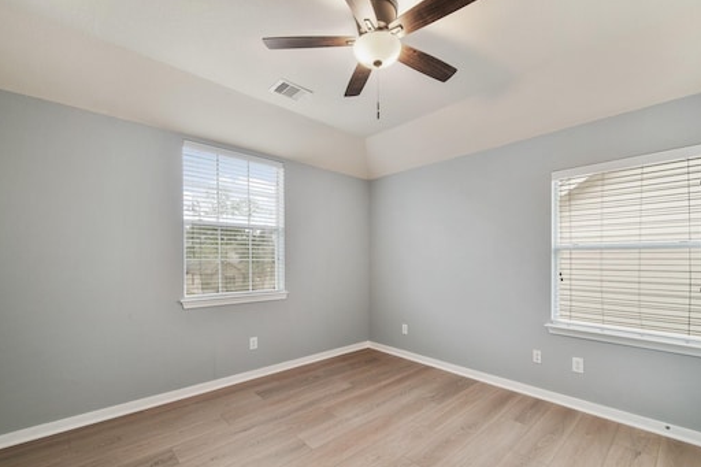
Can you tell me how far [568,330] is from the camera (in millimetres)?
2555

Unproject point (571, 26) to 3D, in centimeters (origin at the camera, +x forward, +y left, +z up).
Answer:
(197, -140, 129)

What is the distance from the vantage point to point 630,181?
7.80 ft

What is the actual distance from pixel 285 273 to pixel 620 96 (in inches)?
139

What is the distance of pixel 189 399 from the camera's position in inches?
117

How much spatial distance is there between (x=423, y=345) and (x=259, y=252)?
2245mm

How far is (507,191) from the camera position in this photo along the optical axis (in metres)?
3.10

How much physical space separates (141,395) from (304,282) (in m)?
1.86

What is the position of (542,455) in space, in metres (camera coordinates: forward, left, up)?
(1.91, -1.29, -1.48)

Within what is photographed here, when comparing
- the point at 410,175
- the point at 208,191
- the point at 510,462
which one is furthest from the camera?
the point at 410,175

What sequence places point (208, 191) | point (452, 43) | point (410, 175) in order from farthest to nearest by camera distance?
point (410, 175)
point (208, 191)
point (452, 43)

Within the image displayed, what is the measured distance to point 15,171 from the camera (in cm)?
250

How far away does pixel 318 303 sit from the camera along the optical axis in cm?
406

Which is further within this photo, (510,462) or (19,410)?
(19,410)

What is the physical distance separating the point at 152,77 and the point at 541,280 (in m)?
3.65

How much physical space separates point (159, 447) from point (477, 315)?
2937mm

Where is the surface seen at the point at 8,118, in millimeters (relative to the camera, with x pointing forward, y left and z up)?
(2510, 2356, 782)

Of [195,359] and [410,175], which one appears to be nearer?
[195,359]

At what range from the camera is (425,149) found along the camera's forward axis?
12.2 feet

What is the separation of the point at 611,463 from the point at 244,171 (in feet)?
12.9

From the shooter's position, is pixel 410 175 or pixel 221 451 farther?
pixel 410 175

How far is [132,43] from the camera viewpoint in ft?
7.77

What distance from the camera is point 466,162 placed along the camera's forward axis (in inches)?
137
